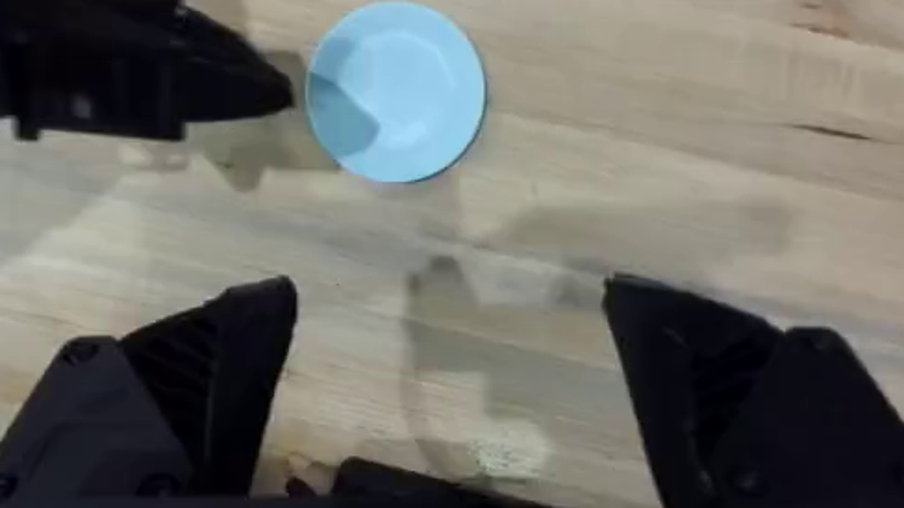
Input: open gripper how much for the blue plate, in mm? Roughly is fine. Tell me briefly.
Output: I'd say 116 mm.
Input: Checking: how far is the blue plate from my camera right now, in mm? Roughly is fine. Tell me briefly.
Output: It's 433 mm away.
